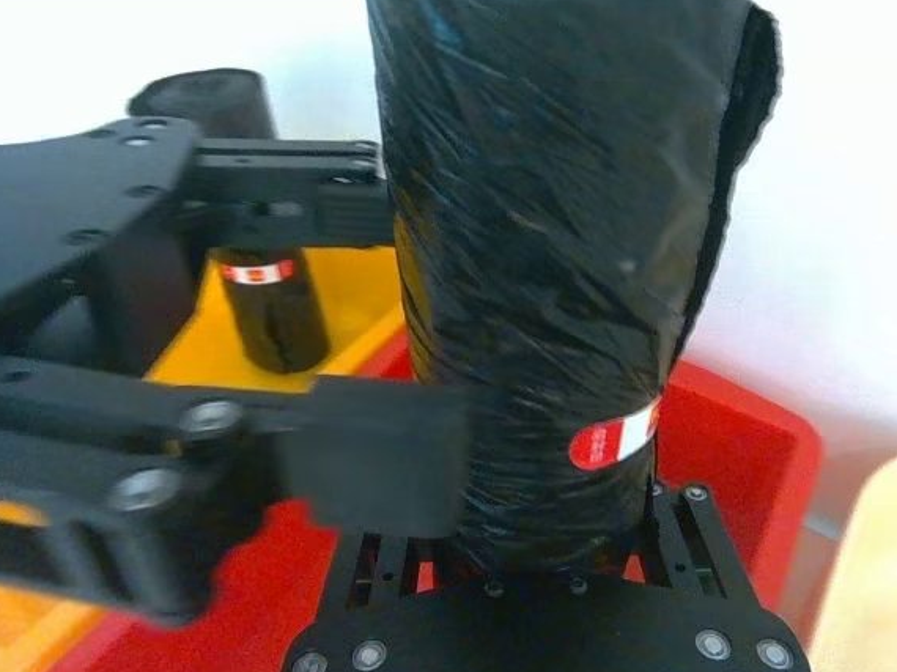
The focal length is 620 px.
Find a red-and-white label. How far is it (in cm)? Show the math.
Position in the image: (239, 274)
Edge pixels: (224, 276), (293, 270)
Size in the image = √((293 − 224)² + (276 − 270)²) = 69 px
Real size ≈ 3.3 cm
Depth = focal length × real size ÷ size in the image = 620 × 3.3 ÷ 69 = 29.7 cm
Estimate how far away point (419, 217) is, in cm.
8.5
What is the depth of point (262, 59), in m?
0.36
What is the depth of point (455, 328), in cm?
9.2
